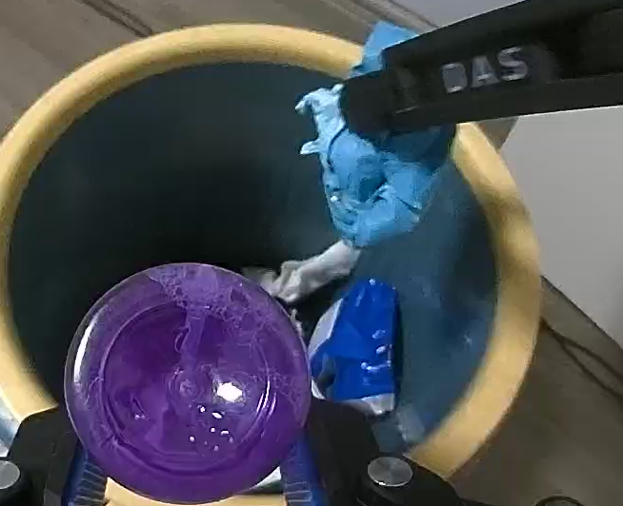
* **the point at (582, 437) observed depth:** 19.8 in
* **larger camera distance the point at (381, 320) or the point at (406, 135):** The point at (381, 320)
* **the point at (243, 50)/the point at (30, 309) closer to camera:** The point at (30, 309)
